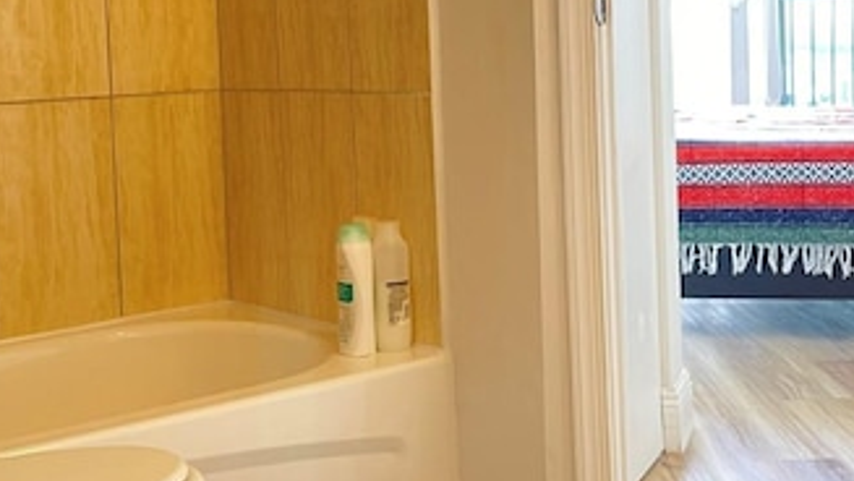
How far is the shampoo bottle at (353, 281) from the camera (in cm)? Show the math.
Endpoints: (353, 221), (357, 358)
Real span ≈ 23.9 cm
Apparent span = sqrt((357 - 353)^2 + (358 - 221)^2) = 137 px
Focal length ≈ 1380 px
Distance from the camera = focal length * real span / apparent span = 1380 * 23.9 / 137 = 240.7 cm
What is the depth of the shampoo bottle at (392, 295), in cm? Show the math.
Endpoints: (390, 220), (394, 353)
Real span ≈ 23.3 cm
Apparent span = sqrt((394 - 390)^2 + (353 - 220)^2) = 133 px
Distance from the camera = focal length * real span / apparent span = 1380 * 23.3 / 133 = 241.8 cm
